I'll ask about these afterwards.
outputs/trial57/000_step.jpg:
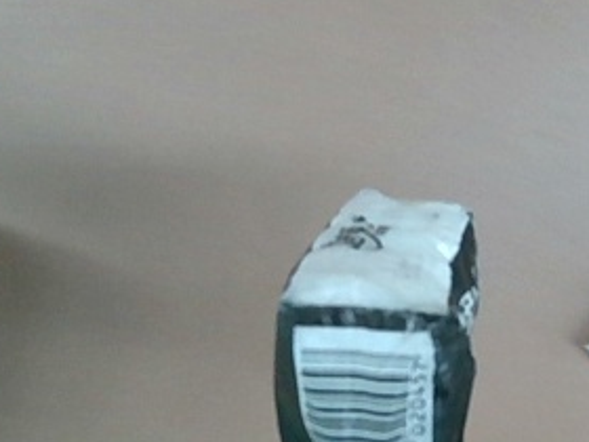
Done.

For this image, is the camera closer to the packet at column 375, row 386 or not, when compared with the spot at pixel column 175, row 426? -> Yes.
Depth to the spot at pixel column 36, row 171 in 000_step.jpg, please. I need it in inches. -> 16.1 inches.
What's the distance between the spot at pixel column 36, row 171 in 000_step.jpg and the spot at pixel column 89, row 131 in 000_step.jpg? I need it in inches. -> 1.2 inches.
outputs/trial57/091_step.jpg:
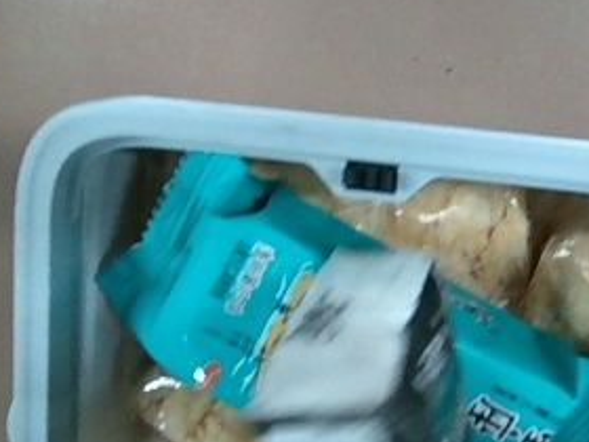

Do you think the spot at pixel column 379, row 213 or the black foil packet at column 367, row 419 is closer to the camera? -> The black foil packet at column 367, row 419.
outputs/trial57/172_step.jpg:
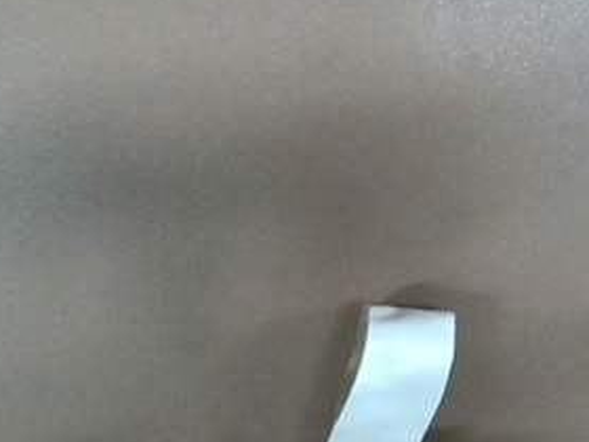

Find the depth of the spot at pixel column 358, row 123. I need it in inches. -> 6.5 inches.
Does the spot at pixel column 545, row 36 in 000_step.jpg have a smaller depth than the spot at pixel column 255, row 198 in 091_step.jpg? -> No.
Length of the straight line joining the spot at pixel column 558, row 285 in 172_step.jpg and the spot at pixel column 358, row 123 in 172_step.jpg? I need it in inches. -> 2.1 inches.
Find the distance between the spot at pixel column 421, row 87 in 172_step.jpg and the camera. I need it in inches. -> 6.4 inches.
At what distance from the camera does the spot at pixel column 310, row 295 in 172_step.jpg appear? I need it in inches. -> 6.9 inches.
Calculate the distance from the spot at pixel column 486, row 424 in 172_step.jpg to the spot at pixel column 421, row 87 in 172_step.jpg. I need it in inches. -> 2.9 inches.
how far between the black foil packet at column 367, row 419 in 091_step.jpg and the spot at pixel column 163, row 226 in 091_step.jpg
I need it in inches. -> 3.4 inches.
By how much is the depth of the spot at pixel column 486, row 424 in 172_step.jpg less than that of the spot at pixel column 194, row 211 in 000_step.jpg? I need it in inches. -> 9.0 inches.
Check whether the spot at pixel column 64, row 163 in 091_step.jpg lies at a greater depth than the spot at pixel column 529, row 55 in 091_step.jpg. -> No.
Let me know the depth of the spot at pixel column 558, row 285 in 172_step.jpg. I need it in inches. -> 6.5 inches.
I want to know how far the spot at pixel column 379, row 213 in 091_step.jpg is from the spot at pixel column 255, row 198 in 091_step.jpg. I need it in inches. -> 1.7 inches.
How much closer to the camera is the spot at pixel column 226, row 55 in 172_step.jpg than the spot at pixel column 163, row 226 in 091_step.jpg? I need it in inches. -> 1.1 inches.
